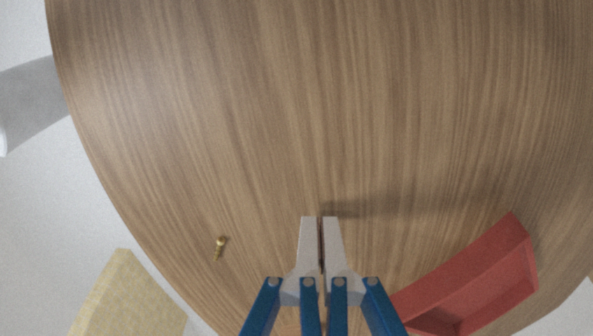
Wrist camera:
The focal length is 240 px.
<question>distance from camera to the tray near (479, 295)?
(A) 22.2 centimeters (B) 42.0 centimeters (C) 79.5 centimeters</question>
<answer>A</answer>
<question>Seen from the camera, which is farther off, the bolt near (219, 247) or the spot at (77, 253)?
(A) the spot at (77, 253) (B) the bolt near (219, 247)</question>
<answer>A</answer>
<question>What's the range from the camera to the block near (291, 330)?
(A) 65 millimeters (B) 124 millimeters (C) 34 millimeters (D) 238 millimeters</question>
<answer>D</answer>
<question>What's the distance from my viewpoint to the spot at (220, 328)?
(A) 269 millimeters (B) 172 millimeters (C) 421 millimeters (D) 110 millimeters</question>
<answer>A</answer>
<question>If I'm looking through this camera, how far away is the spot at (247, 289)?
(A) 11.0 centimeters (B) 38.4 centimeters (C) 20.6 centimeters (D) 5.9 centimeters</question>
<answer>C</answer>
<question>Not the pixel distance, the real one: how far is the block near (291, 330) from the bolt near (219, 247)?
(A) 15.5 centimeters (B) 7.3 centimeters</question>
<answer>A</answer>
